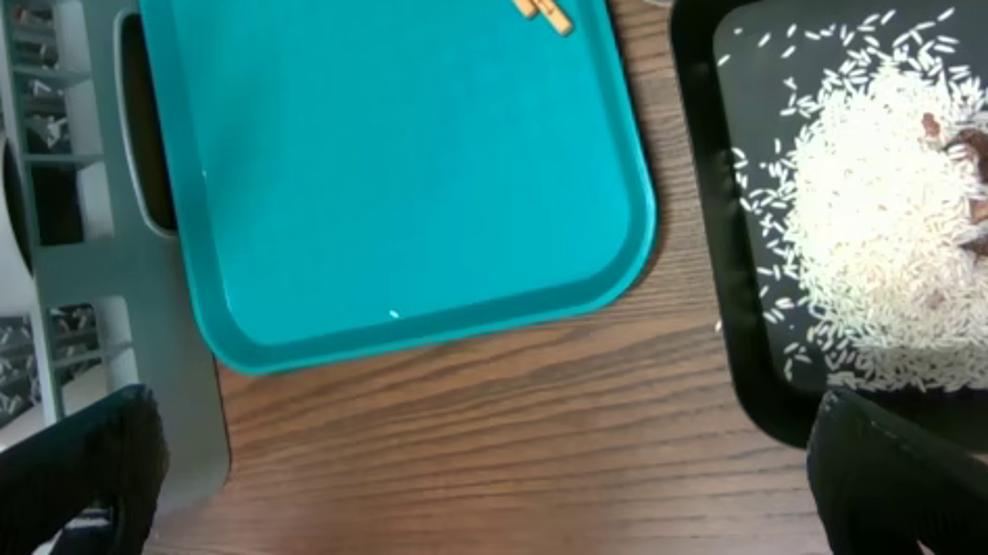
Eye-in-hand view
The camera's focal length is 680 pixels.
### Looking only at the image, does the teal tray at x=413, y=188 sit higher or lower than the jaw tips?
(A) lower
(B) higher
(B)

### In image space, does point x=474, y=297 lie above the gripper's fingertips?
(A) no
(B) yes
(B)

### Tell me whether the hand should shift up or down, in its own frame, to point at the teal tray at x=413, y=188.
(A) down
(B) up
(A)

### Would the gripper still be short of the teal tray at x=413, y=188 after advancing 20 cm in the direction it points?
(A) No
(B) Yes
(B)

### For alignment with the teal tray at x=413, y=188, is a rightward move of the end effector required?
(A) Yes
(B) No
(B)

